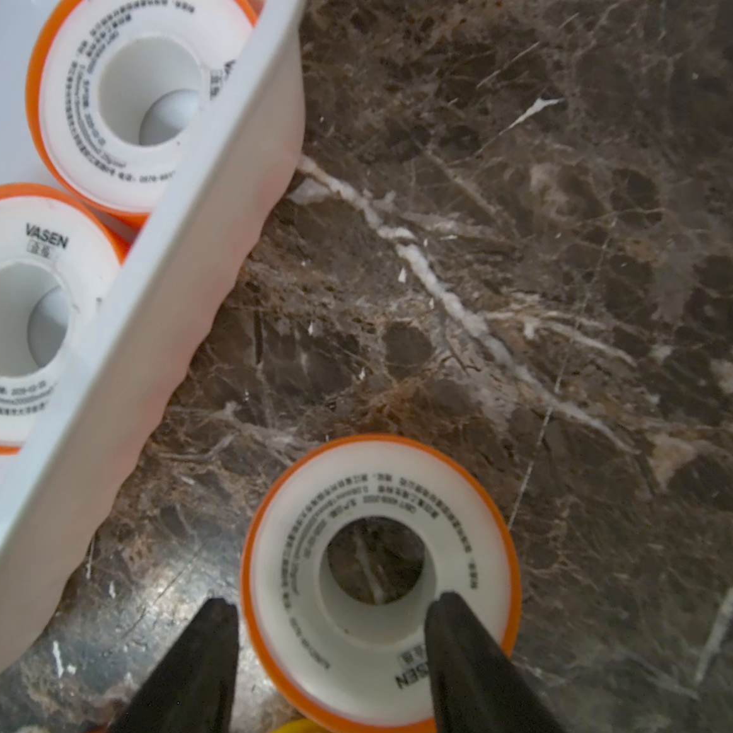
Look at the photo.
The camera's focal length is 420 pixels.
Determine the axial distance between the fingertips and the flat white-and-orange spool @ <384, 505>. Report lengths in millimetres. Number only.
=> 24
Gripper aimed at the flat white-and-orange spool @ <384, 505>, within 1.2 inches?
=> Yes.
